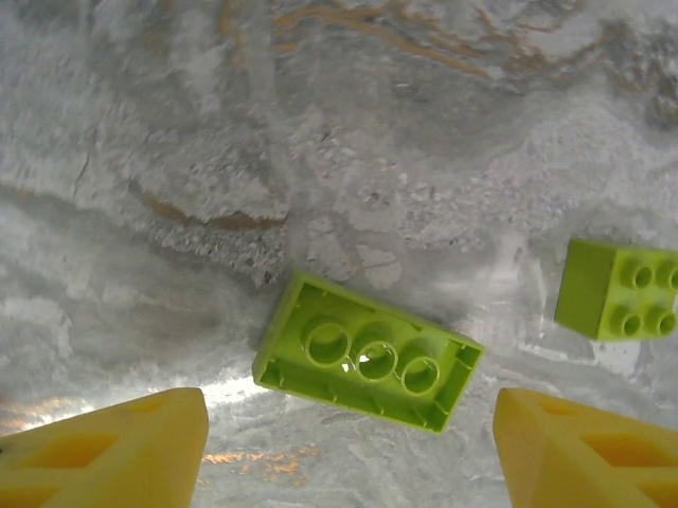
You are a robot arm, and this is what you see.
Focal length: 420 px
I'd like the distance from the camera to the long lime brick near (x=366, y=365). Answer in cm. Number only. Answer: 12.3
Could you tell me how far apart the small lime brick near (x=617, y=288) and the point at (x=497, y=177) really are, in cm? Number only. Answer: 5.3
